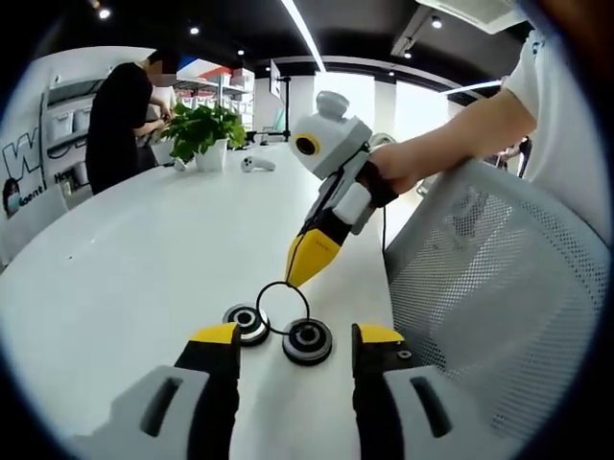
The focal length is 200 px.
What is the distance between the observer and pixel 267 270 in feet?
0.825

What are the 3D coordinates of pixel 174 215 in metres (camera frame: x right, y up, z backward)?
(-0.289, 0.041, -0.384)

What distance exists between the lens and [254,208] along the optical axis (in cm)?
42.0

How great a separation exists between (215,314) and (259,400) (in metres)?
0.102

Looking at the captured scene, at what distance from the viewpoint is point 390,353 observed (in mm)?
71

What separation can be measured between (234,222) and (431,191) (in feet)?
1.100

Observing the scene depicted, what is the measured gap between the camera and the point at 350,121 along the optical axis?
177 mm

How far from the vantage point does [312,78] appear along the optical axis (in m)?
4.433

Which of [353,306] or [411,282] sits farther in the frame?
[411,282]

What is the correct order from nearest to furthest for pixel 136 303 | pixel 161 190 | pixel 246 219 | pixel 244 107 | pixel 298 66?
pixel 136 303, pixel 246 219, pixel 161 190, pixel 244 107, pixel 298 66

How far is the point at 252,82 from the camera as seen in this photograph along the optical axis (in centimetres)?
378.4

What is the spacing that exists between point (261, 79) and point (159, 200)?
5903 millimetres

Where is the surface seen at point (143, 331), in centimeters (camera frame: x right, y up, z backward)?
(-17.1, -10.4, -14.6)

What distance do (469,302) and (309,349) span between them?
170 mm

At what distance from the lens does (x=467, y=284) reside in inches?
6.24

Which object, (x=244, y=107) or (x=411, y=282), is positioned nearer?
(x=411, y=282)

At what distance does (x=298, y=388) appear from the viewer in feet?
0.415

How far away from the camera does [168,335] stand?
0.494 feet

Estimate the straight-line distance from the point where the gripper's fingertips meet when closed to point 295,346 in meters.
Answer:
0.046

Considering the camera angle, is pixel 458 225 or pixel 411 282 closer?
pixel 458 225

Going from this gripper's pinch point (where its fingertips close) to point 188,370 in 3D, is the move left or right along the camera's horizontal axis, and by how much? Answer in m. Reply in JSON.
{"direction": "left", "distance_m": 0.050}

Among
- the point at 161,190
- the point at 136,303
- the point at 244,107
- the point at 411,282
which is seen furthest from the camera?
the point at 244,107

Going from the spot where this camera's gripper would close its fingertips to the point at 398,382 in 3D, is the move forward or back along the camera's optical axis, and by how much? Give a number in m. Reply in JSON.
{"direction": "back", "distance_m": 0.067}

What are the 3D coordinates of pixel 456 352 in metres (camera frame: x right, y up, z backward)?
(0.156, -0.121, -0.134)

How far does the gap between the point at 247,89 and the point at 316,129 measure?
4.861 metres

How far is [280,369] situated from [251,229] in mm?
243

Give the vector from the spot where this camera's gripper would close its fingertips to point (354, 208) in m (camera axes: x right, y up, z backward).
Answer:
(0.037, 0.079, -0.042)
